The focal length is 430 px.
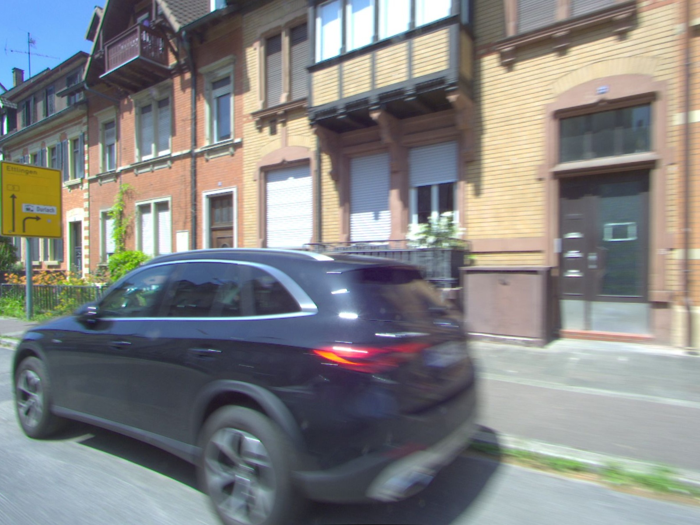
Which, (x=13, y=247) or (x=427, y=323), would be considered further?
(x=13, y=247)

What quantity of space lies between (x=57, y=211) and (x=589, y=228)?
14490 millimetres

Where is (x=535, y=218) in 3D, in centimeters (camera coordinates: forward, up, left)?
(750, 75, -329)

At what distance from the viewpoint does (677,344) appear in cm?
621

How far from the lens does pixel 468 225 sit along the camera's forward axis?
823 centimetres

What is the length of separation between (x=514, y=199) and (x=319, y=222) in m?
4.56

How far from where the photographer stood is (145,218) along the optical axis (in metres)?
15.2

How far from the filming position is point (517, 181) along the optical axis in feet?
25.2

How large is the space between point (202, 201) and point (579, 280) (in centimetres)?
1062

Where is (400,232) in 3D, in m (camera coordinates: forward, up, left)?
(9.12, 0.62, -1.09)

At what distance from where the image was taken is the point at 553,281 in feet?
23.2

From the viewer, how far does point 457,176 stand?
339 inches

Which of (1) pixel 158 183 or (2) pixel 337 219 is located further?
(1) pixel 158 183

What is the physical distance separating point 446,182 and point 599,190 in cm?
278

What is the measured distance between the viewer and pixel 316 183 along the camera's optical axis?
10.6 metres

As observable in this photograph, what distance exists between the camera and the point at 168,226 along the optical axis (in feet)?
47.3

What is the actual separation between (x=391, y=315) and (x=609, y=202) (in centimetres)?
617

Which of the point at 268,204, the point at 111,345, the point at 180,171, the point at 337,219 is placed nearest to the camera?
the point at 111,345

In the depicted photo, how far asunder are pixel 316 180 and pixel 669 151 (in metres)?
7.05

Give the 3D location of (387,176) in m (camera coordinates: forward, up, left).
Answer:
(9.56, 1.84, -0.85)

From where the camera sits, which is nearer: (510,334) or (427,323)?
(427,323)

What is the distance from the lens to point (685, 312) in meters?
6.17

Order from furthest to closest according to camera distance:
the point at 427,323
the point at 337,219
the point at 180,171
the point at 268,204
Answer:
the point at 180,171
the point at 268,204
the point at 337,219
the point at 427,323
